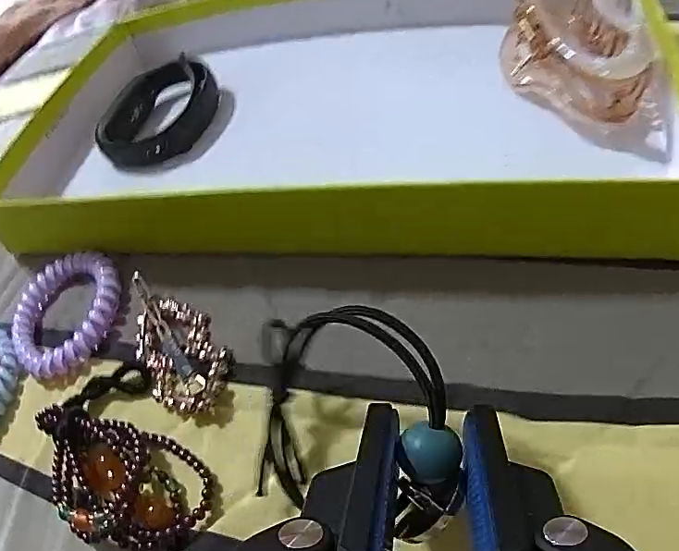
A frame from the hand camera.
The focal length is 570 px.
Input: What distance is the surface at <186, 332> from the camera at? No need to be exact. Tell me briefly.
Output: Relative to the camera, the surface at <186, 332> sits at a depth of 18 cm.
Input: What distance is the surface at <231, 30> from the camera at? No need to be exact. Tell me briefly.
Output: Relative to the camera, the surface at <231, 30> sits at a depth of 29 cm.
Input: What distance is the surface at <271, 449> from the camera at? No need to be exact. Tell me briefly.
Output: Relative to the camera, the surface at <271, 449> sits at a depth of 15 cm.
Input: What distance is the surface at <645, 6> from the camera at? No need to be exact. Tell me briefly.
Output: Relative to the camera, the surface at <645, 6> sits at a depth of 19 cm.
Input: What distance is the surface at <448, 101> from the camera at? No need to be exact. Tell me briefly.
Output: Relative to the camera, the surface at <448, 101> sits at a depth of 22 cm.
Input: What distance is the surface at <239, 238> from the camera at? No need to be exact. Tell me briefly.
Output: Relative to the camera, the surface at <239, 238> sits at a depth of 18 cm.
